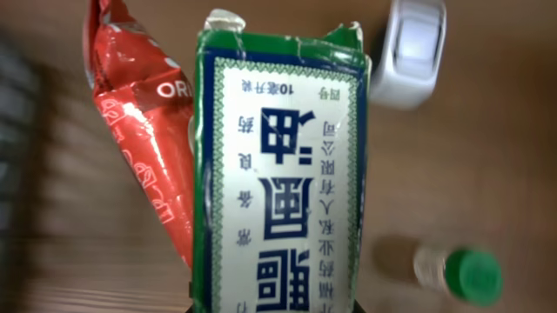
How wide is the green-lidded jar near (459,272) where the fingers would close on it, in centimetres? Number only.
5.8
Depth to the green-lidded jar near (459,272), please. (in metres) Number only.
0.334
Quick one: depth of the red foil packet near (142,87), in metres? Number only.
0.074
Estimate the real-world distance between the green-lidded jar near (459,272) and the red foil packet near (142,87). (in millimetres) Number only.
394
